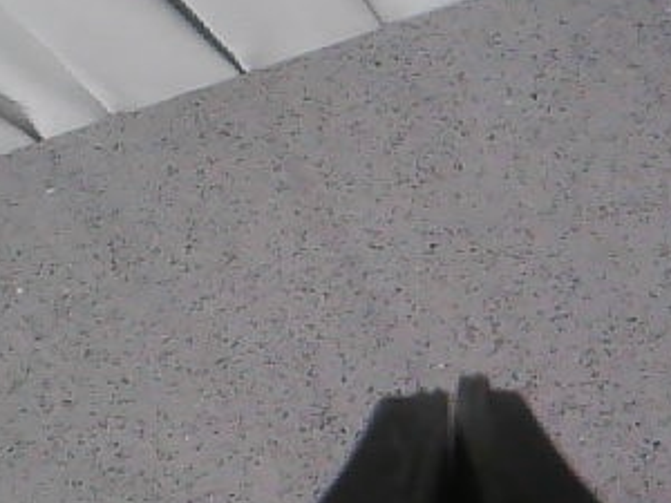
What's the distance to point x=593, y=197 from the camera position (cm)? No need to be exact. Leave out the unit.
52
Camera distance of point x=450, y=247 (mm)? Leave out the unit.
544
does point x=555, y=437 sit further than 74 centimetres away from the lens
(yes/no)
No
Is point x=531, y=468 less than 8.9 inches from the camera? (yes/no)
Yes
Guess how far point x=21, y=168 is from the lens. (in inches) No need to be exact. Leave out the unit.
28
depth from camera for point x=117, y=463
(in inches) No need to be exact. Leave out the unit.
22
